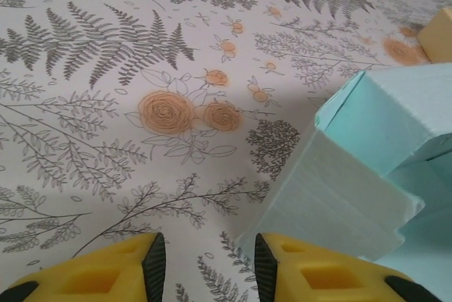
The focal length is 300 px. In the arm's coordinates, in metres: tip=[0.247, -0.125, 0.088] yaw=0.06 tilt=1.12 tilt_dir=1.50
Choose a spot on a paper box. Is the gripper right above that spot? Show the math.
Paper box: at (355, 213)
Going straight down, the gripper lands at: (173, 292)
Error right in the image ~ 0.051 m
Error up in the image ~ 0.012 m
Image right, in the arm's axes = (cos(yaw), sin(yaw)) = (cos(0.06), sin(0.06)) = (0.998, 0.060)
Image up, in the arm's axes = (-sin(yaw), cos(yaw)) = (-0.060, 0.998)
Move = error right * image right + error up * image up = 0.051 * (0.998, 0.060) + 0.012 * (-0.060, 0.998) = (0.050, 0.015) m
Target = tip + move = (0.247, -0.125) + (0.050, 0.015) = (0.297, -0.110) m
Length of the move = sqrt(0.050**2 + 0.015**2) = 0.052 m
Lined up (within 0.02 m)? 0.052 >= 0.02, so no
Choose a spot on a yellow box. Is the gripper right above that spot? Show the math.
Yellow box: at (435, 37)
Going straight down, the gripper lands at: (173, 292)
Error right in the image ~ 0.285 m
Error up in the image ~ 0.268 m
Image right, in the arm's axes = (cos(yaw), sin(yaw)) = (cos(0.06), sin(0.06)) = (0.998, 0.060)
Image up, in the arm's axes = (-sin(yaw), cos(yaw)) = (-0.060, 0.998)
Move = error right * image right + error up * image up = 0.285 * (0.998, 0.060) + 0.268 * (-0.060, 0.998) = (0.268, 0.285) m
Target = tip + move = (0.247, -0.125) + (0.268, 0.285) = (0.515, 0.160) m
Length of the move = sqrt(0.268**2 + 0.285**2) = 0.391 m
Lined up (within 0.02 m)? 0.391 >= 0.02, so no
